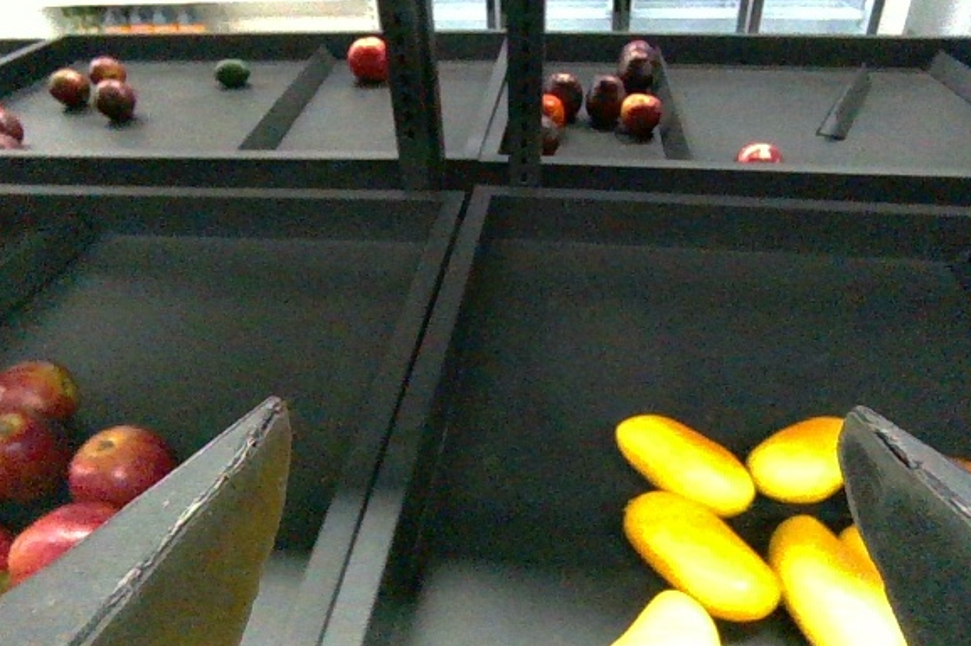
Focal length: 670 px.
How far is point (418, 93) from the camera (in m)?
0.817
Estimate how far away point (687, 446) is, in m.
0.549
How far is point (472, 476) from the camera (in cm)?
57.9
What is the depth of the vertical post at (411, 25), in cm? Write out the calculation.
Physical size ≈ 5.2 cm
Edge pixels: (383, 29), (428, 24)
Apparent size = √((428 − 383)² + (29 − 24)²) = 45 px
Distance from the camera = focal length × physical size ÷ apparent size = 670 × 5.2 ÷ 45 = 77.4 cm
